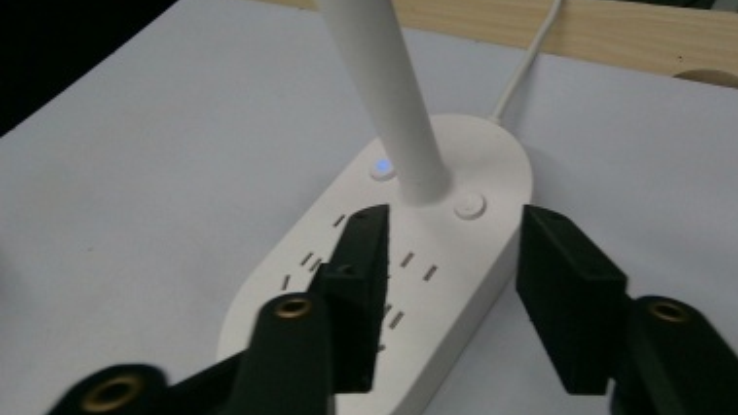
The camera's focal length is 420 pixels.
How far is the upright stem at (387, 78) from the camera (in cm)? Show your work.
True span ≈ 2.0 cm
Edge pixels: (360, 91), (412, 68)
Span in pixels = √((412 - 360)² + (91 - 68)²) = 57 px
Depth = focal length × true span / span in pixels = 420 × 2.0 / 57 = 14.7 cm
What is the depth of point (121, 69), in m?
0.452
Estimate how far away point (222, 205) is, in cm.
28.4
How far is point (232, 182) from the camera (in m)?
0.295
